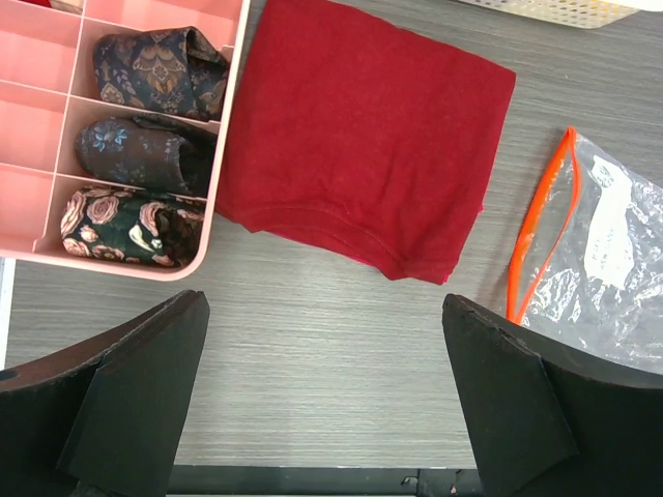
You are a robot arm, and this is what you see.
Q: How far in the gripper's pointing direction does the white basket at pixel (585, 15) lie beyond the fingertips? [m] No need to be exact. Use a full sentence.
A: The approach depth from the fingertips to the white basket at pixel (585, 15) is about 0.35 meters.
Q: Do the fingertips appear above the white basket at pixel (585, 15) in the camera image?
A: No.
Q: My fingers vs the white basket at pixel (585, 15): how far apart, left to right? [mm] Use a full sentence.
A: The arm's lateral step to align the jaws with the white basket at pixel (585, 15) is 259 millimeters to the right.
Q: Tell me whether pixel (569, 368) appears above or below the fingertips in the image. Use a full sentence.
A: In the image, pixel (569, 368) is below the fingertips.
